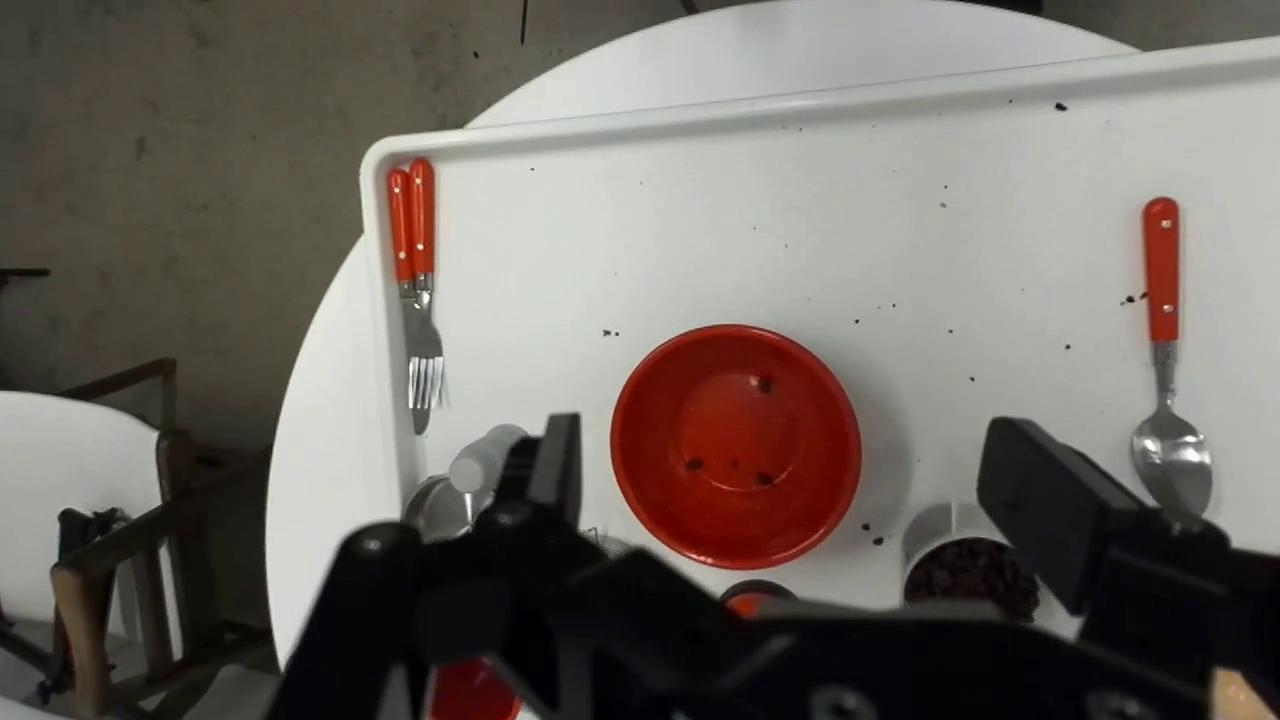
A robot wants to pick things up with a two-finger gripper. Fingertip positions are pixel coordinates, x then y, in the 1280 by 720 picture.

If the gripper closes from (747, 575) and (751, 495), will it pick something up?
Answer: Yes

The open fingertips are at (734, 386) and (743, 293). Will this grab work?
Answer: Yes

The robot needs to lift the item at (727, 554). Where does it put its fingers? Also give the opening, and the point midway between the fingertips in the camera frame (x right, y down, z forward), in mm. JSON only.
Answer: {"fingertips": [[699, 302], [712, 385]], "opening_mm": 59, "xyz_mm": [47, -12, 513]}

